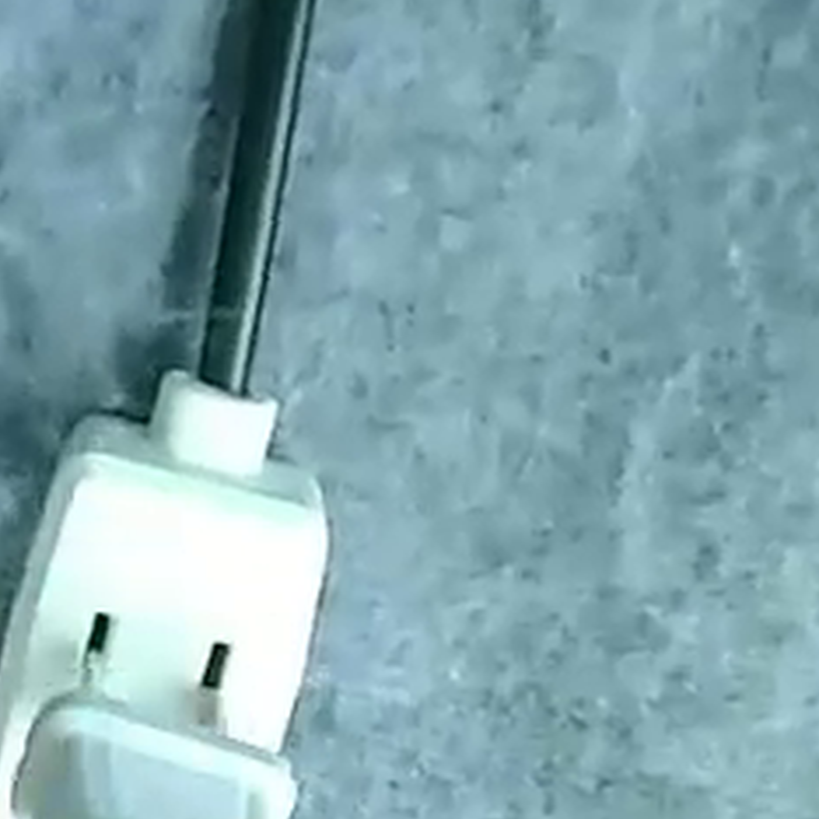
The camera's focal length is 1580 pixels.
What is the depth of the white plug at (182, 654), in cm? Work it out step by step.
Actual size ≈ 3.0 cm
Edge pixels: (11, 612), (300, 684)
Apparent size = √((300 - 11)² + (684 - 612)²) = 298 px
Distance = focal length × actual size / apparent size = 1580 × 3.0 / 298 = 15.9 cm
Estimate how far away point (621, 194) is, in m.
0.16
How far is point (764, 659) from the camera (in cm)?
17.8
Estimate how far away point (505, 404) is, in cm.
16.5
